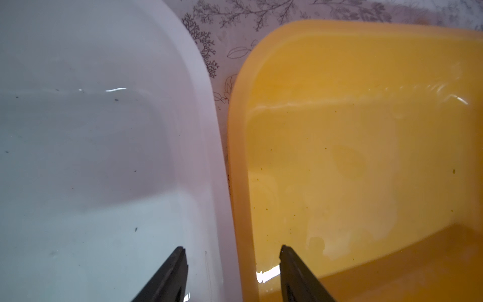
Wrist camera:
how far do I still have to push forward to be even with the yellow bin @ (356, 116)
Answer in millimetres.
108 millimetres

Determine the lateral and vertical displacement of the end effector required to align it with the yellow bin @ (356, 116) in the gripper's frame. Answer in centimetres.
right by 12 centimetres; up by 4 centimetres

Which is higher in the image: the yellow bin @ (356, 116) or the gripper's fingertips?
the yellow bin @ (356, 116)

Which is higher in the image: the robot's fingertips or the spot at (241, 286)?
the robot's fingertips

